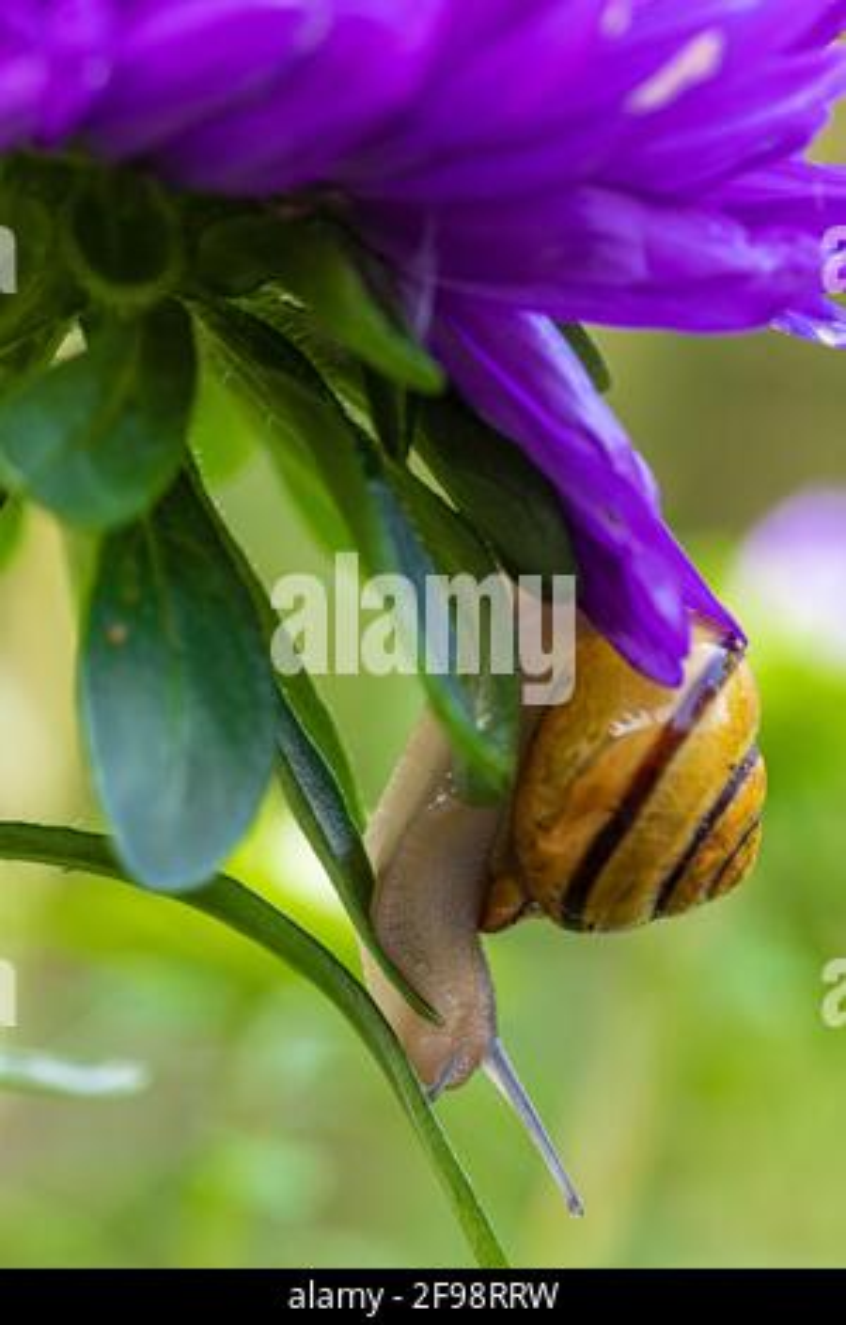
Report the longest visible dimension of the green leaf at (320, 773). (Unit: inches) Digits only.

1.4

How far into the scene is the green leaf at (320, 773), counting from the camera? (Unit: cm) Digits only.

23.0

